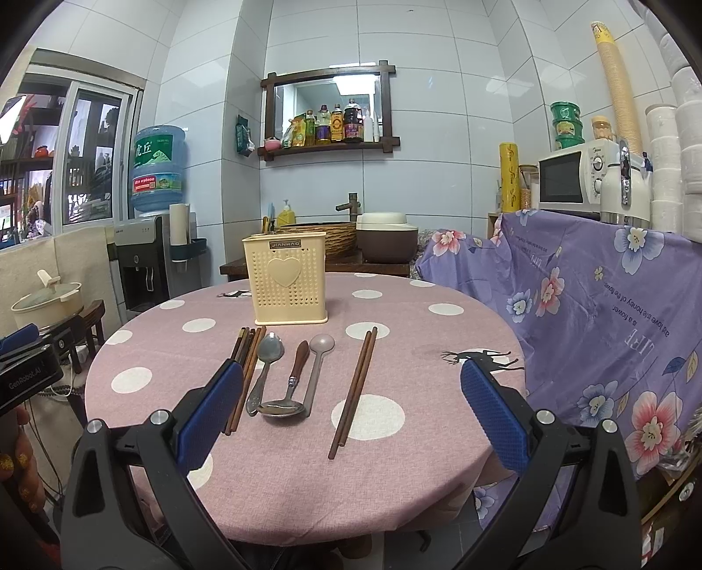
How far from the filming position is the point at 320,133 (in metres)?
1.23

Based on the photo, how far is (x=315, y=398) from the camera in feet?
0.88

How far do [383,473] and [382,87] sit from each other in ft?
5.19

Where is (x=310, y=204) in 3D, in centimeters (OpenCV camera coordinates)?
(-22.1, -43.3, 142.2)

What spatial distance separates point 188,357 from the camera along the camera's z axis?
13.42 inches

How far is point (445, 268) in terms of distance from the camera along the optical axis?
91.9cm

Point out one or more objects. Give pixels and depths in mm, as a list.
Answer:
- dotted tablecloth (307, 482): 162 mm
- grey spoon (318, 364): 335 mm

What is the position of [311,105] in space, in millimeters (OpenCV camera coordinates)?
(-225, -1014, 1281)

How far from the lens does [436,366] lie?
322 millimetres

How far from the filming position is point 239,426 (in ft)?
0.72

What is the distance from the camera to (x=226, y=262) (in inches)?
44.74

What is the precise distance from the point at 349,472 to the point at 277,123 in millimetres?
1636

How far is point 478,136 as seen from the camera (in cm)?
121.6

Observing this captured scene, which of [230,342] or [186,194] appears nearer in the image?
[230,342]

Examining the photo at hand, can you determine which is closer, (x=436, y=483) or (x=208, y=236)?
(x=436, y=483)

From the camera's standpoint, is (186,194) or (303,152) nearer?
(186,194)

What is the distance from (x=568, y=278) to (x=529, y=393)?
36.6 cm

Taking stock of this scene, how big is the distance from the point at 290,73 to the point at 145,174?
40.38 inches
